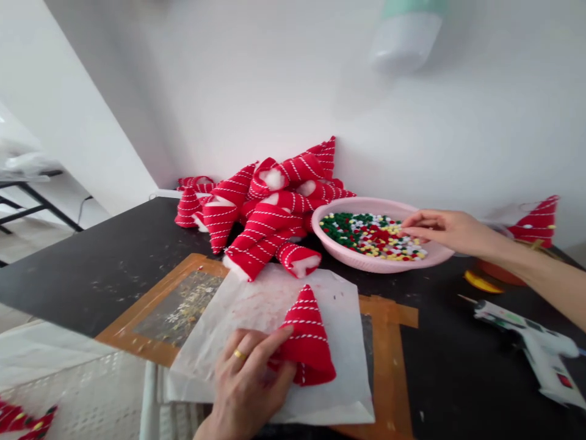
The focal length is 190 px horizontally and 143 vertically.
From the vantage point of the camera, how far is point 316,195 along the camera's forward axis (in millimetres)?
467

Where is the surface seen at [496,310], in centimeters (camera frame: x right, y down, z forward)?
(32.8, 19.5, 31.5)

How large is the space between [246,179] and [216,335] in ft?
1.310

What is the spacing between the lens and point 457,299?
353 millimetres

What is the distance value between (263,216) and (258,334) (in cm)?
24.6

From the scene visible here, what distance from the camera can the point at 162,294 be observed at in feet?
1.161

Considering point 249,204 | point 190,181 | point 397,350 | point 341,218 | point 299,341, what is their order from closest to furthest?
point 299,341
point 397,350
point 249,204
point 341,218
point 190,181

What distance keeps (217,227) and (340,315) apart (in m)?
0.345

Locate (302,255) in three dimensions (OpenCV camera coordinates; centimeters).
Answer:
(1.9, 9.1, 36.7)

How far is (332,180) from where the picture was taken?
0.545 metres

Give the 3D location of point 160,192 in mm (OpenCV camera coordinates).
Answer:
(-493, -135, 710)

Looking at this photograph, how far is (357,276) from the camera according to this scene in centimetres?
40.6

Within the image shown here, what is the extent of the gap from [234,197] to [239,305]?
0.303 metres

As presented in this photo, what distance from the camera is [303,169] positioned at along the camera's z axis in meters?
0.442

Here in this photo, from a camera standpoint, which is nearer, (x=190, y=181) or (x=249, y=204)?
(x=249, y=204)

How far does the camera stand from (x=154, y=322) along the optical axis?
1.009 feet

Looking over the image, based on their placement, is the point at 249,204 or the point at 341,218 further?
the point at 341,218

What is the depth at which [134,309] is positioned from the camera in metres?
0.328

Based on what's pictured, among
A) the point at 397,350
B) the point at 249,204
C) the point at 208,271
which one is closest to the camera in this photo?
the point at 397,350

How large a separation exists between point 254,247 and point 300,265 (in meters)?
0.103

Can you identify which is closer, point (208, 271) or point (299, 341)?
point (299, 341)

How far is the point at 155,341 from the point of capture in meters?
0.283

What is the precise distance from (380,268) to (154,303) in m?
0.412
